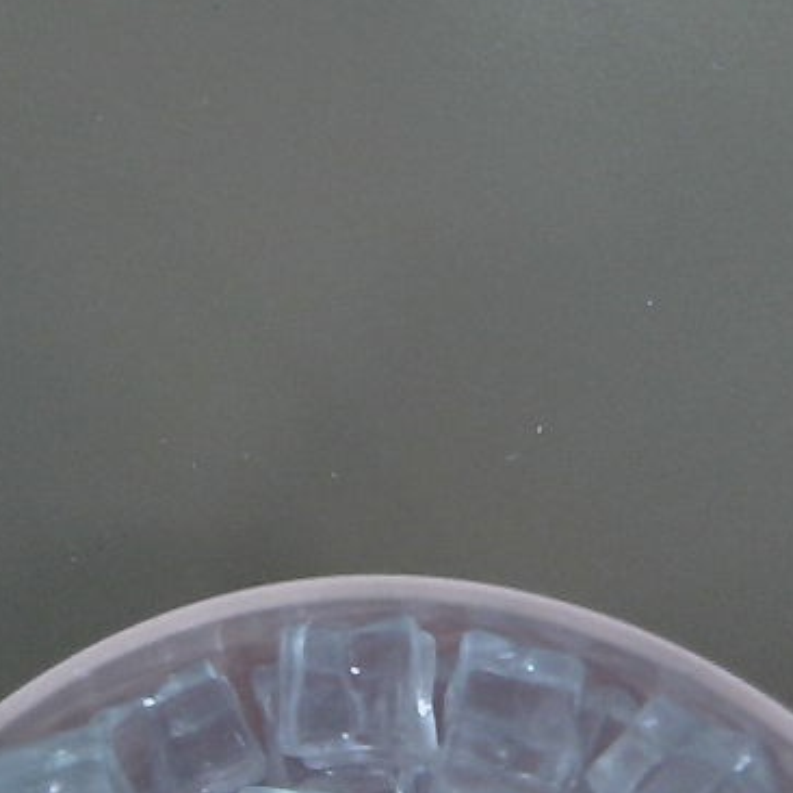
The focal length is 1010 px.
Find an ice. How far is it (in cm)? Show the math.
Pixel: (508, 763)
Endpoints: (445, 712), (581, 750)
Size in pixels = √((581 − 445)² + (750 − 712)²) = 141 px
Actual size ≈ 2.4 cm
Depth = focal length × actual size / size in pixels = 1010 × 2.4 / 141 = 17.2 cm
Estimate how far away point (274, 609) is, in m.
0.18
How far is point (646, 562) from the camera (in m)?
0.24
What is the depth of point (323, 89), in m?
0.28
